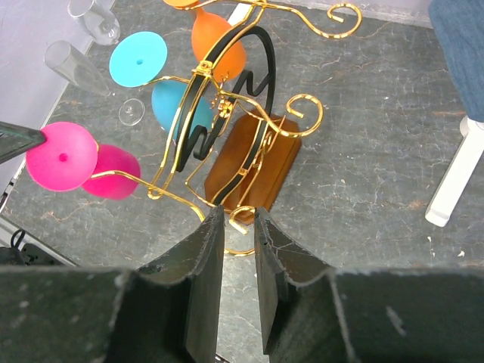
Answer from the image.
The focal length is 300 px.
From the viewpoint of this photo, the pink cup at column 61, row 162 is 31.5 cm away.
Seen from the wrist camera, the pink cup at column 61, row 162 is offset from the fingertips by 19.2 cm to the left.
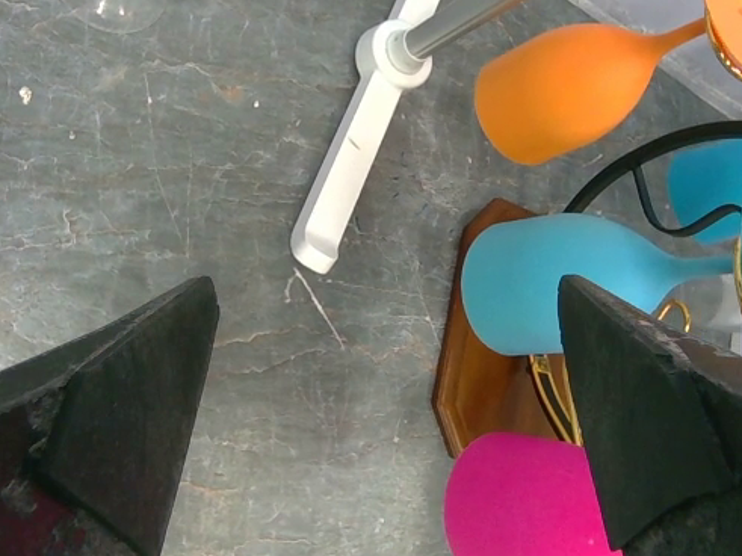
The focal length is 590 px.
From the viewpoint of this photo, the pink cup at column 523, row 514 is 27.7 cm away.
Seen from the wrist camera, the pink cup at column 523, row 514 is offset from the fingertips by 6.4 cm to the right.
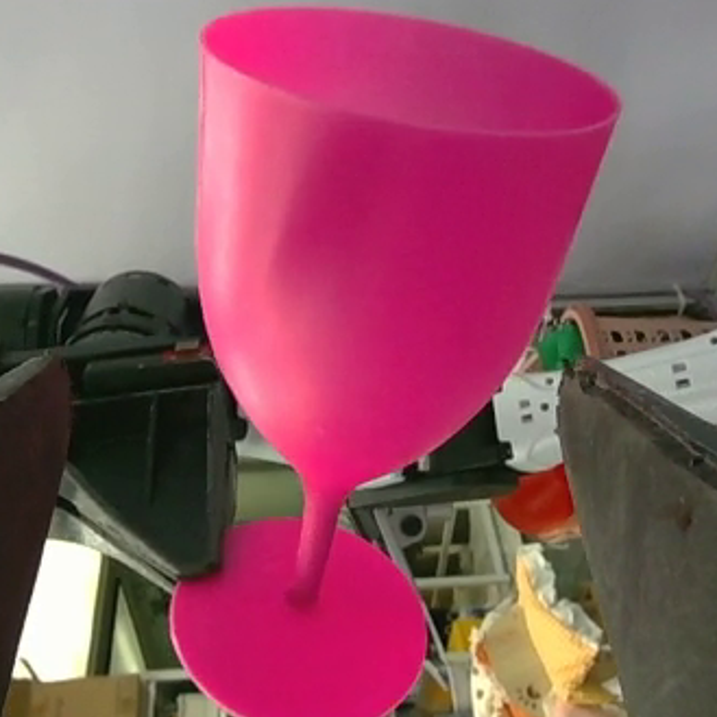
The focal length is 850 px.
From the viewpoint of this photo, the stem at column 323, row 504 is 21.1 cm away.
Seen from the wrist camera, the stem at column 323, row 504 is offset from the fingertips by 0.3 cm to the right.
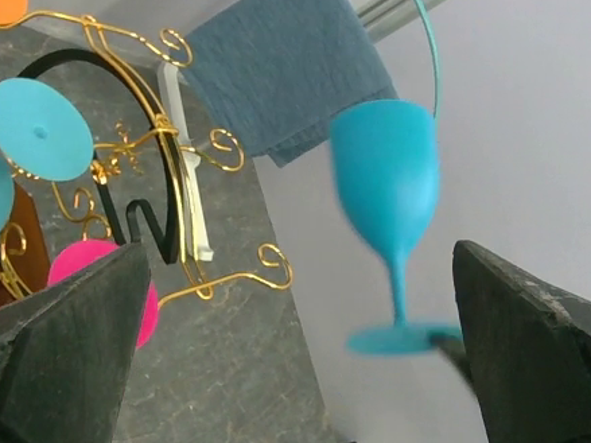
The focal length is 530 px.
From the viewpoint of this photo, the pink cup at column 80, row 252 is 31.9 cm away.
Seen from the wrist camera, the pink cup at column 80, row 252 is offset from the fingertips by 13.5 cm to the left.
